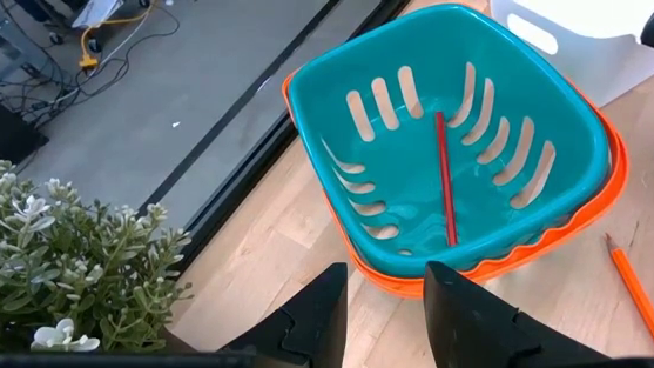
If the image were mirrored left to right before planning, on which side, right or left, would the red pencil near [439, 115] appear? Left
Looking at this photo's reflection in a mirror, which side of the picture is the red pencil near [439, 115] on, right or left? Left
